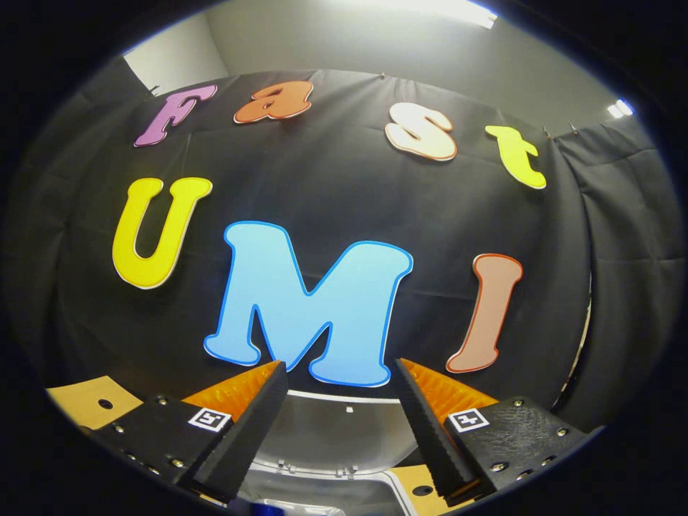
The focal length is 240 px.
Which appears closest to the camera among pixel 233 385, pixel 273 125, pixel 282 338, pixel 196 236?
pixel 233 385

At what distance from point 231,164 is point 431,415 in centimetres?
55.5

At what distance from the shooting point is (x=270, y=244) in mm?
387

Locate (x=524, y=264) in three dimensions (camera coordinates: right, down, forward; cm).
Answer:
(41.9, 1.4, 41.0)

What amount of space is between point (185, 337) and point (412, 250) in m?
0.492

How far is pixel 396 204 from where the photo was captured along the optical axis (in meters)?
0.416

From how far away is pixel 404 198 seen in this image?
420 millimetres

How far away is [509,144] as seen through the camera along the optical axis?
1.505 ft

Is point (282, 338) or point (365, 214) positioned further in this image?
point (365, 214)

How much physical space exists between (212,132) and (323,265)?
508mm

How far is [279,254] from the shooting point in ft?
1.256

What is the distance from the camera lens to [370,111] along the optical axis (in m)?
0.470

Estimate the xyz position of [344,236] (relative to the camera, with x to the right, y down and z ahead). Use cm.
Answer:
(0.1, -4.2, 39.8)

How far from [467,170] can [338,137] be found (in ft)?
1.013

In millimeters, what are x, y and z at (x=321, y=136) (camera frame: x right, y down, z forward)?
(-50, -310, 445)

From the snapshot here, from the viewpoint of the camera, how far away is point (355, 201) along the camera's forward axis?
414mm

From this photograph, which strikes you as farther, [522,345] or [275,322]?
[522,345]

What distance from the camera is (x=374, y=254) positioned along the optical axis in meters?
0.386

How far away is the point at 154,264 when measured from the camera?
371 mm

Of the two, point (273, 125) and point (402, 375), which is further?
point (273, 125)

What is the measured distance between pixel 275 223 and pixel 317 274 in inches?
5.20

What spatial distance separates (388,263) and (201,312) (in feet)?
1.205

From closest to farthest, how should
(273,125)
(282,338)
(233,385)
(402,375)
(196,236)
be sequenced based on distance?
(233,385) < (402,375) < (282,338) < (196,236) < (273,125)
